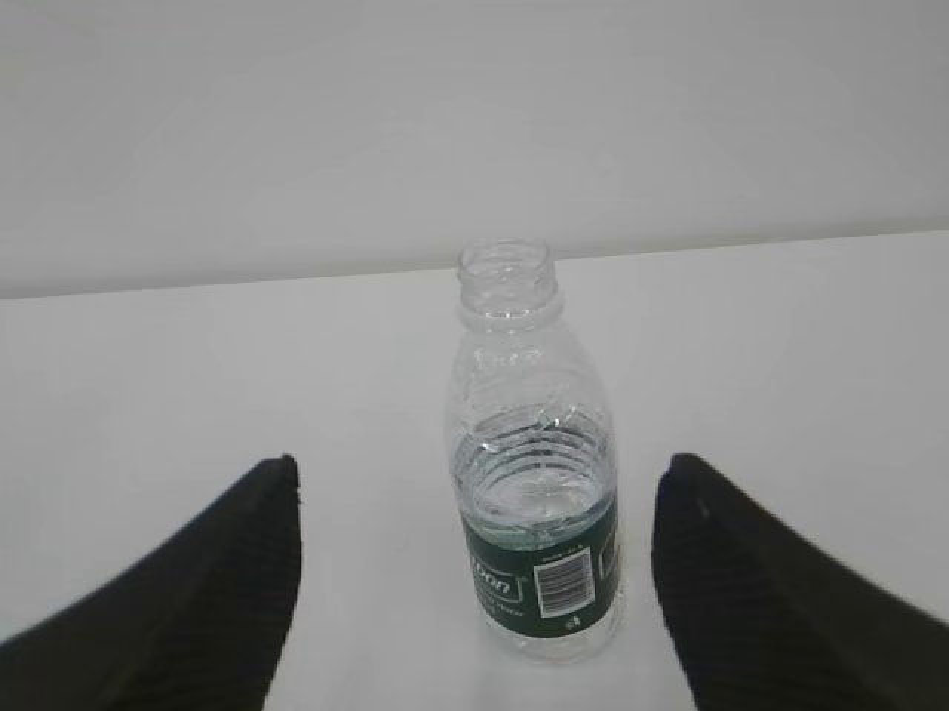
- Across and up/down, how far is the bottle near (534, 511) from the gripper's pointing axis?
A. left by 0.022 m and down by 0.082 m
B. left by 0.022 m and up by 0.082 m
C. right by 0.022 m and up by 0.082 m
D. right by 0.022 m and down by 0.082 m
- D
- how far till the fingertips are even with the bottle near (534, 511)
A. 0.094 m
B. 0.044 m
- A
